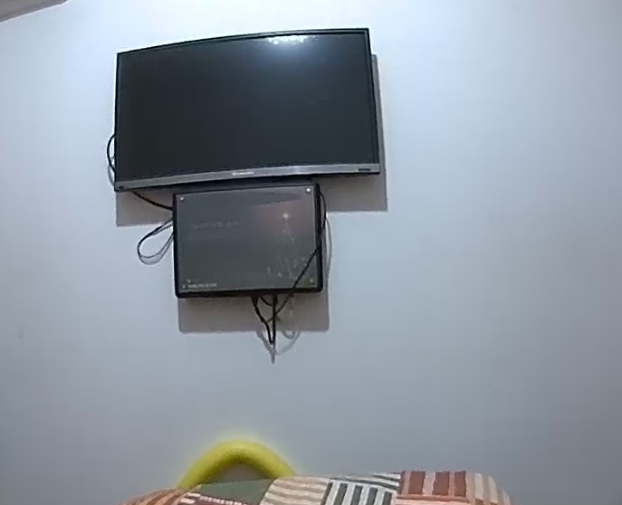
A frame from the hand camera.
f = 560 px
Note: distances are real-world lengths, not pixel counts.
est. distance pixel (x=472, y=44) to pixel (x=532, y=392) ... 3.4 feet
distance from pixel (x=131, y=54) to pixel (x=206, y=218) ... 1.9 feet
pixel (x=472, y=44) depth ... 5.2 feet
